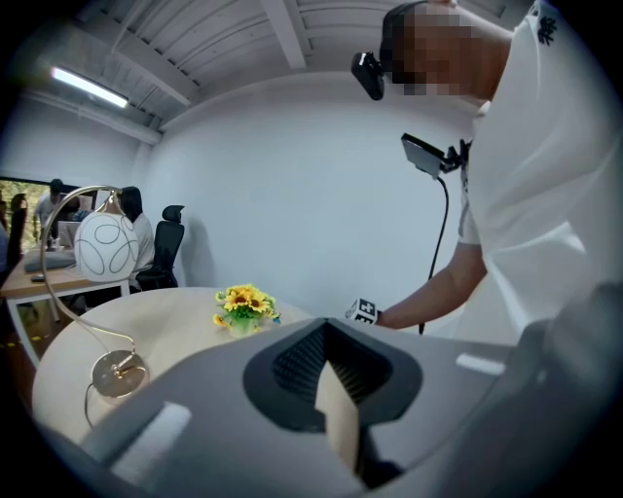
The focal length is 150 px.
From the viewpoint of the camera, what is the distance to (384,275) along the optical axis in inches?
37.11

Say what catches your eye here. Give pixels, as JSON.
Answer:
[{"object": "lamp shade", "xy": [107, 245]}]

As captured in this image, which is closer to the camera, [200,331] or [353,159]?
[200,331]

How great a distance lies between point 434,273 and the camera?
0.869 meters

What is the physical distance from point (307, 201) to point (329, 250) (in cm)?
38.4

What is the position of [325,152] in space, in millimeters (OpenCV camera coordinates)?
(91, -703, 984)

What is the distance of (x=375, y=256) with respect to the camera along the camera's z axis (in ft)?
3.118

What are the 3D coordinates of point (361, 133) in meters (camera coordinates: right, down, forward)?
(0.363, -0.851, 0.918)

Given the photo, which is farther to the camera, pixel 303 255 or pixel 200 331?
pixel 303 255

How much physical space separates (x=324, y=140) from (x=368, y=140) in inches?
12.96

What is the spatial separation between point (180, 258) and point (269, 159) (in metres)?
1.499

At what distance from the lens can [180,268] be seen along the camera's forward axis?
1.381m

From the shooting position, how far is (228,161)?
3.870ft

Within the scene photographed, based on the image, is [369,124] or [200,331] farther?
[369,124]

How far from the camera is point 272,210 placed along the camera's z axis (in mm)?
1089

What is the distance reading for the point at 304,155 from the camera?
1.018 metres

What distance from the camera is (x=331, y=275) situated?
3.329 ft

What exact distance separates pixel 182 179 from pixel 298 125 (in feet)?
5.032
